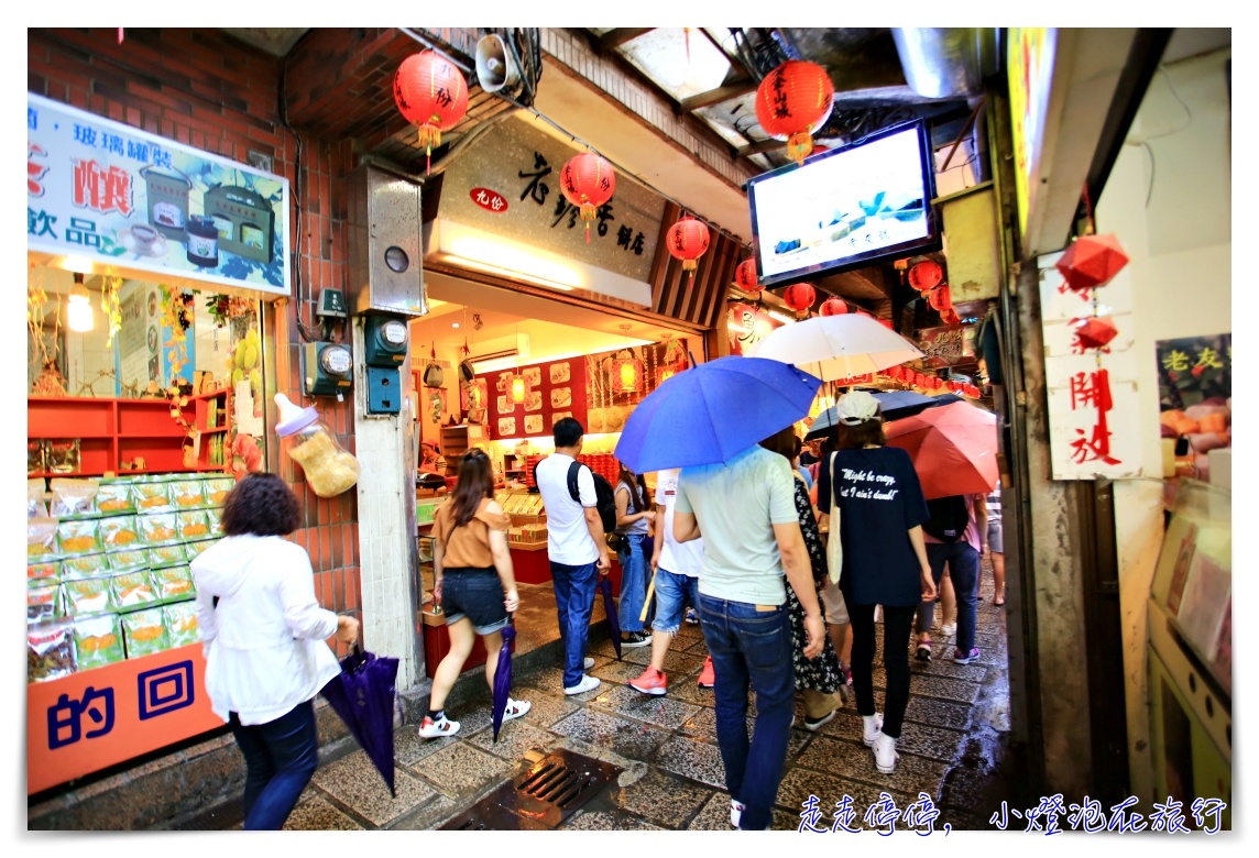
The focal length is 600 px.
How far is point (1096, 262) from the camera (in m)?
2.453
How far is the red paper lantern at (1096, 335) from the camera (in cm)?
284.6
